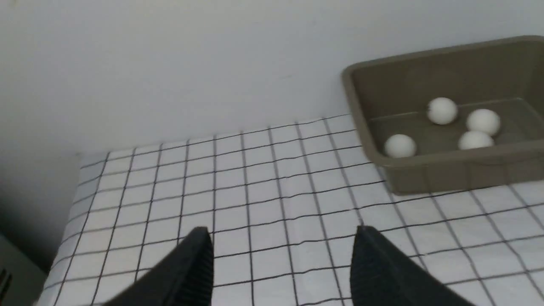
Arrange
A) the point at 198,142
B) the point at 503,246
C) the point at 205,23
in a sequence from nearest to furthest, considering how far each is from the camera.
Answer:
the point at 503,246
the point at 205,23
the point at 198,142

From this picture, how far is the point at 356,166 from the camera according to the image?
55.2 cm

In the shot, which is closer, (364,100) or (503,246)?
(503,246)

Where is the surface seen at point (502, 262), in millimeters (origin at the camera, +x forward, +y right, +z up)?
(411, 244, -111)

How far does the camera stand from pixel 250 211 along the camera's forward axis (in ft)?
1.71

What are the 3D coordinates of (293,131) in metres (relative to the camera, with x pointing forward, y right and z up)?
(0.633, 0.033, 0.044)

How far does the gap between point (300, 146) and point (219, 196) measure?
14.9 cm

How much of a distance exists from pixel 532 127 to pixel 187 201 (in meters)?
0.51

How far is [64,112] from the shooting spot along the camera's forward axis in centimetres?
61.8

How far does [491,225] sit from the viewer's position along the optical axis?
446 mm

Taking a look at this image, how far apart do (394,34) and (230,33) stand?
0.774 feet

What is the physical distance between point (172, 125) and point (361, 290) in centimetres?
57.9

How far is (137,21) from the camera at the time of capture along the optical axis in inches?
20.82

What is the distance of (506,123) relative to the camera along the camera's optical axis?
56.9cm

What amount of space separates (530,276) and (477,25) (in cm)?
34.9

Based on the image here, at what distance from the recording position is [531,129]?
0.55 metres

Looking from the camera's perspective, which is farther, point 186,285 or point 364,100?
point 364,100

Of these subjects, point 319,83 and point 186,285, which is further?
point 319,83

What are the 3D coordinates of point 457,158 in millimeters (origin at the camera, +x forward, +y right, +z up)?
(412, 197, 0)

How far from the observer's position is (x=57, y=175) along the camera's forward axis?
0.70m

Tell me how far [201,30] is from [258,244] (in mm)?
305

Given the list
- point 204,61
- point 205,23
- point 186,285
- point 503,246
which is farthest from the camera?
point 204,61

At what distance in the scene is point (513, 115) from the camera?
0.58 metres
